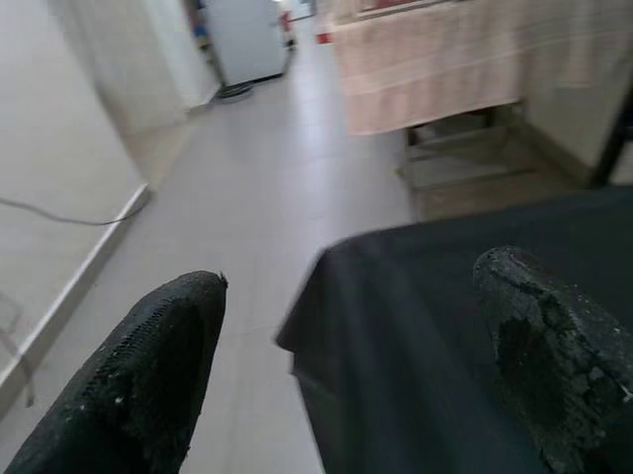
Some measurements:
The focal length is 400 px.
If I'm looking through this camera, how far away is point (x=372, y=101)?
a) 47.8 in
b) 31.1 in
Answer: b
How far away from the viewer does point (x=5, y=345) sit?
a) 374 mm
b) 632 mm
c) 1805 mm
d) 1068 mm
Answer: d
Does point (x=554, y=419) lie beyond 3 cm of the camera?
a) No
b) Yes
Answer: b
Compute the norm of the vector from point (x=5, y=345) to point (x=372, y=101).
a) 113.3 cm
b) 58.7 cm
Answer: a
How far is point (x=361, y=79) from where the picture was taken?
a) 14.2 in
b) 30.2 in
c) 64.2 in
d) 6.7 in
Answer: b
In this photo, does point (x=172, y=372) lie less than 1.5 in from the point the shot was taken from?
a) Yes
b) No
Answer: b
